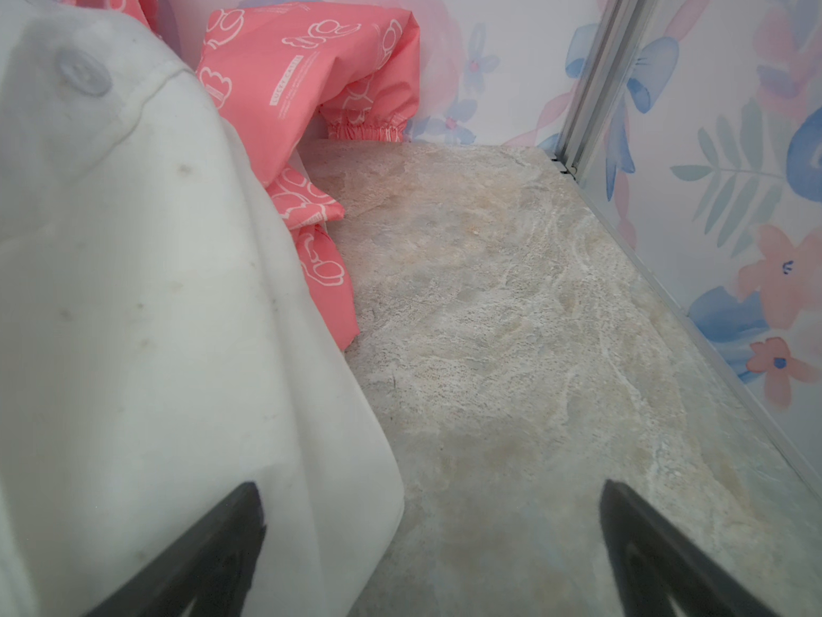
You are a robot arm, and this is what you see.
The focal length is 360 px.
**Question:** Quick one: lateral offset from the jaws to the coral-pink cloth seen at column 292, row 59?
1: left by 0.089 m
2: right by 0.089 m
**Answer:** 1

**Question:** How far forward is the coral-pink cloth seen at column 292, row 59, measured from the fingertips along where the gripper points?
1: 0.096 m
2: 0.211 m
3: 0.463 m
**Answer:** 2

